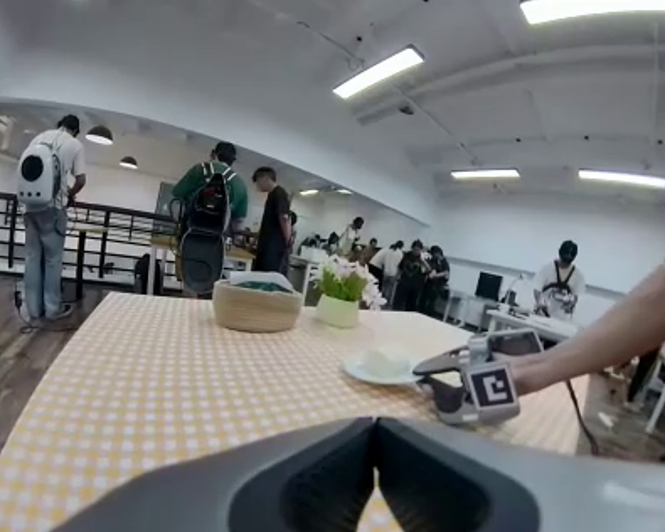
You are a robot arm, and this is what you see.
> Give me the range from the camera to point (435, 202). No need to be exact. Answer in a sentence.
Looking through the camera, point (435, 202) is about 18 feet away.
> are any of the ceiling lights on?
Yes, several are lit
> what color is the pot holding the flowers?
Light green
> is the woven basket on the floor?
No, it's on the table
